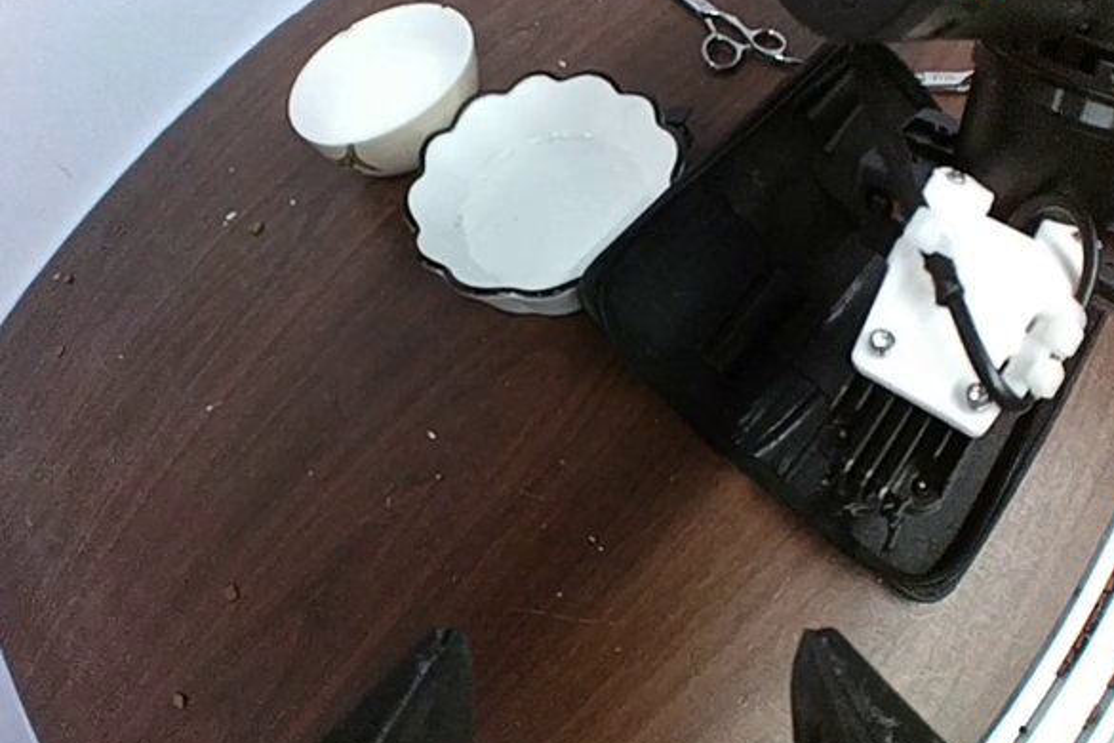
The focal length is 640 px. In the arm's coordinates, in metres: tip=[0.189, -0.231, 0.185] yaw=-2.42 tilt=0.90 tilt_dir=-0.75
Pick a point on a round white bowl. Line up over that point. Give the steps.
Round white bowl: at (391, 82)
Where the gripper would land: (684, 645)
Gap right in the image ≈ -0.161 m
Gap up in the image ≈ 0.298 m
Image right, in the arm's axes = (cos(yaw), sin(yaw)) = (cos(-2.42), sin(-2.42)) = (-0.751, -0.661)
Image up, in the arm's axes = (-sin(yaw), cos(yaw)) = (0.661, -0.751)
Move = gap right × image right + gap up × image up = -0.161 × (-0.751, -0.661) + 0.298 × (0.661, -0.751) = (0.318, -0.117) m
Target = tip + move = (0.189, -0.231) + (0.318, -0.117) = (0.507, -0.348) m
Length of the move = √(0.318² + (-0.117)²) = 0.339 m
Lined up already (within 0.02 m)? 0.339 ≥ 0.02, so no
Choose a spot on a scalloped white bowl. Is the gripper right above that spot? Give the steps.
Scalloped white bowl: at (547, 164)
Where the gripper would land: (684, 645)
Gap right in the image ≈ -0.066 m
Gap up in the image ≈ 0.243 m
Image right, in the arm's axes = (cos(yaw), sin(yaw)) = (cos(-2.42), sin(-2.42)) = (-0.751, -0.661)
Image up, in the arm's axes = (-sin(yaw), cos(yaw)) = (0.661, -0.751)
Move = gap right × image right + gap up × image up = -0.066 × (-0.751, -0.661) + 0.243 × (0.661, -0.751) = (0.210, -0.139) m
Target = tip + move = (0.189, -0.231) + (0.210, -0.139) = (0.399, -0.370) m
Length of the move = √(0.210² + (-0.139)²) = 0.252 m
Lined up (within 0.02 m)? 0.252 ≥ 0.02, so no
